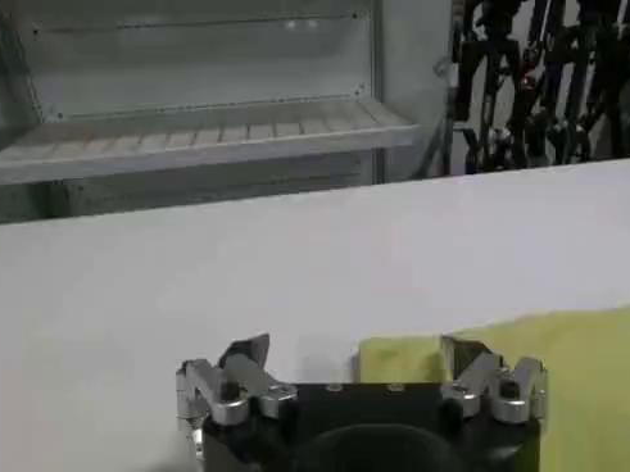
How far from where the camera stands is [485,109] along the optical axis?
1.002 metres

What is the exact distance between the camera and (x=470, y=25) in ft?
3.452

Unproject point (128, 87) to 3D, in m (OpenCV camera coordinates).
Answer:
(-0.476, -0.379, 1.104)

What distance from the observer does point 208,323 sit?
10.68 inches

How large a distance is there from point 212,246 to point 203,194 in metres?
0.906

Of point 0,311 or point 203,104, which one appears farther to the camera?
point 203,104

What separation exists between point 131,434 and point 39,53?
1.154 metres

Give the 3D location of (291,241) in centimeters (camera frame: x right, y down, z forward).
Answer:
(-1.9, 0.5, 35.7)

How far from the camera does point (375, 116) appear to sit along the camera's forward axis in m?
0.985

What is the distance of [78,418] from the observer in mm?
212

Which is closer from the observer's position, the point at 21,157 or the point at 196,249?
the point at 196,249

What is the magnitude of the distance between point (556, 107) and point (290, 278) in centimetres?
106.2

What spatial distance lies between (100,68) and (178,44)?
0.669ft

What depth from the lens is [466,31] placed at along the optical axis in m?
1.063

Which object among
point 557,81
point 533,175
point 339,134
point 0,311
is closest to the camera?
point 0,311

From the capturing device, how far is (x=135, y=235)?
1.257 ft

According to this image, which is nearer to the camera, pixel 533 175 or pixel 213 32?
pixel 533 175

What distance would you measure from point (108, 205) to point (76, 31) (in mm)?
437

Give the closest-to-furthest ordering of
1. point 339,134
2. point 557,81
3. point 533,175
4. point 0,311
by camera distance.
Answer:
point 0,311 < point 533,175 < point 339,134 < point 557,81

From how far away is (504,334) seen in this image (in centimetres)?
23.8

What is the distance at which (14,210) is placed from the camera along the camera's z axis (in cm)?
111.1

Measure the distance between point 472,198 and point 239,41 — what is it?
89.1 cm

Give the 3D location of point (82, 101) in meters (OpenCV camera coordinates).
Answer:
(-0.592, -0.342, 1.101)
